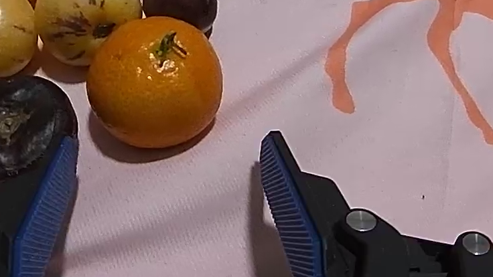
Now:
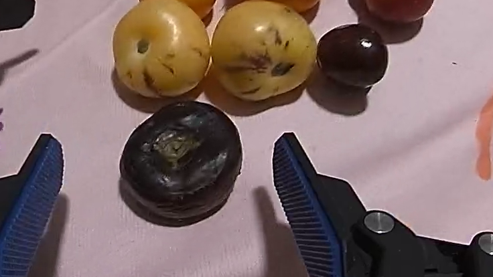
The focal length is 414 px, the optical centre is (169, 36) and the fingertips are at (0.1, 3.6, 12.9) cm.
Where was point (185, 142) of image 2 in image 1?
[16, 117]
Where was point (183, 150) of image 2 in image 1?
[15, 125]
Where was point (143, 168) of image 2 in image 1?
out of view
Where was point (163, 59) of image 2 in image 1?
out of view
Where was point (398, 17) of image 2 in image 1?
out of view
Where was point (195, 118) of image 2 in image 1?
[24, 91]
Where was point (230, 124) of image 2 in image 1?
[60, 92]
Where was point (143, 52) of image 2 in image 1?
out of view
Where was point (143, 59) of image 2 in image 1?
out of view
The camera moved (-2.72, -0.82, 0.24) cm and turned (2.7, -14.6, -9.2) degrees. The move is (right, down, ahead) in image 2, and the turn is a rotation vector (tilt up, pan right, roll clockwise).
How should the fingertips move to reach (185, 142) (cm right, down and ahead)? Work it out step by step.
In image 1: (16, 117)
Lens distortion: too large to triangulate
Estimated depth: about 13.7 cm
Right of the camera = (x - centre x) * depth / focal length = (185 - 169) * 13.7 / 414 = 0.5 cm
Down from the camera = (y - centre y) * depth / focal length = (142 - 36) * 13.7 / 414 = 3.5 cm
Offset = (right, down, depth) - fingertips = (0.5, 3.5, 13.7) - (0.1, 3.6, 12.9) = (0.4, -0.1, 0.8) cm
Would the fingertips close on that exact spot? maybe
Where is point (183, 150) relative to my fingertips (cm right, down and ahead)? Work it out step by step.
In image 1: (15, 125)
Lens distortion: too large to triangulate
Estimated depth: about 13.4 cm
Right of the camera = (x - centre x) * depth / focal length = (183 - 169) * 13.4 / 414 = 0.5 cm
Down from the camera = (y - centre y) * depth / focal length = (150 - 36) * 13.4 / 414 = 3.7 cm
Offset = (right, down, depth) - fingertips = (0.5, 3.7, 13.4) - (0.1, 3.6, 12.9) = (0.4, 0.1, 0.5) cm
Would the fingertips close on that exact spot? yes
